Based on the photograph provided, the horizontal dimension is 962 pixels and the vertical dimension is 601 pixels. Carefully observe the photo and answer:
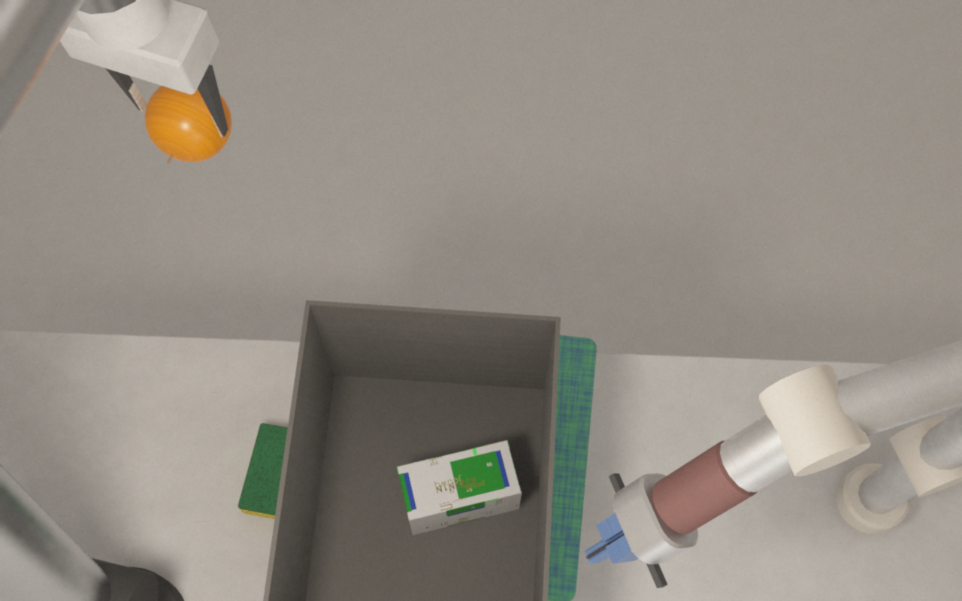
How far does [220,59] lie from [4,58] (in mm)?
1723

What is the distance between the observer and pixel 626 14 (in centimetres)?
239.5

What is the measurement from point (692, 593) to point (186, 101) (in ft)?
2.46

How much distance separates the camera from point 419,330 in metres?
1.19

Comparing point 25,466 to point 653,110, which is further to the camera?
point 653,110

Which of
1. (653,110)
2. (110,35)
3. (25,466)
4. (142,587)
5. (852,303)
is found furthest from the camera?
(653,110)

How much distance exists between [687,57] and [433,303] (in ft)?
2.50

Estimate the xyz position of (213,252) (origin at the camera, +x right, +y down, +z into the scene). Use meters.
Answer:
(-0.514, -0.093, 2.173)

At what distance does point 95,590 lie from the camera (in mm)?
1001

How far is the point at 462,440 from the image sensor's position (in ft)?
4.32

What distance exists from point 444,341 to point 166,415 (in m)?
0.36

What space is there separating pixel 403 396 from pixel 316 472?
0.14 metres

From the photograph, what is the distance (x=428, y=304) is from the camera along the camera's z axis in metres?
2.13

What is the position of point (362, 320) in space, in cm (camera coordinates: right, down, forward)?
(-12.4, 2.1, 117.9)

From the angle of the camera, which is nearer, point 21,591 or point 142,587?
point 21,591

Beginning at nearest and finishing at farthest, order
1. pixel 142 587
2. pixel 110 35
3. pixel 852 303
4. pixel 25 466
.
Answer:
pixel 110 35 → pixel 142 587 → pixel 25 466 → pixel 852 303

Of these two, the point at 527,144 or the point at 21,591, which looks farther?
the point at 527,144

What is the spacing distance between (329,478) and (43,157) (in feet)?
4.20

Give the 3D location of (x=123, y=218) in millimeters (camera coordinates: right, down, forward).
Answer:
(-697, -160, 2201)

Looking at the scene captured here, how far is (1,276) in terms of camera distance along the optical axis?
2150mm

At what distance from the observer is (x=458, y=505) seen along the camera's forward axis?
3.963 ft

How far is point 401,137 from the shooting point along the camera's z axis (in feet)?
7.46

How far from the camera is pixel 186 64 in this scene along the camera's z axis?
0.90m
